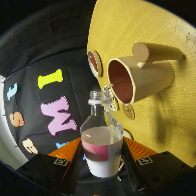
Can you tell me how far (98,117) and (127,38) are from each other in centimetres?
28.1

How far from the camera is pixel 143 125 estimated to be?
0.29 m

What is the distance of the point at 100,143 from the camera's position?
0.10 m

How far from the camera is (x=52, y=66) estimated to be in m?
0.82

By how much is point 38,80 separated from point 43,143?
734 mm

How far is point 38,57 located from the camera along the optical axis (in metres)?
0.79

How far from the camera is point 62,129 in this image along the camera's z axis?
703 millimetres

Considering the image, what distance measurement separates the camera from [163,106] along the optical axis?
0.18 metres

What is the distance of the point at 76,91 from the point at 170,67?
0.73 meters

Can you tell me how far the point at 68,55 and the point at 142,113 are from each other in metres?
0.97

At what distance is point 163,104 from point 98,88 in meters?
0.64

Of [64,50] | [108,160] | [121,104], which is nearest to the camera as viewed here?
[108,160]

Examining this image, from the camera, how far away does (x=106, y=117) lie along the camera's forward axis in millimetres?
112

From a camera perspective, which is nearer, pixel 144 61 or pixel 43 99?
pixel 144 61

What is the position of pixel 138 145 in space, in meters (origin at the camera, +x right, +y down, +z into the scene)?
(0.058, 0.078, 0.102)

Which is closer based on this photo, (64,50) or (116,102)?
(116,102)

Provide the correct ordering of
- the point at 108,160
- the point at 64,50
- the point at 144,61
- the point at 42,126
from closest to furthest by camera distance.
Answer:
the point at 144,61, the point at 108,160, the point at 42,126, the point at 64,50

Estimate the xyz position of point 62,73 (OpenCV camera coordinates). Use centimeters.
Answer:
(-35.1, -27.4, 80.6)

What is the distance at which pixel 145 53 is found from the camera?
6.6 cm

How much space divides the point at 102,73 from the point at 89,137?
0.48 meters

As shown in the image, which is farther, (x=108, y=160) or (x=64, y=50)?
(x=64, y=50)

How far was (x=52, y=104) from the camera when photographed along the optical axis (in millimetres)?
738

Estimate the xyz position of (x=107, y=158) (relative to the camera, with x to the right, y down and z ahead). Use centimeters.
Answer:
(1.2, 9.8, 9.7)
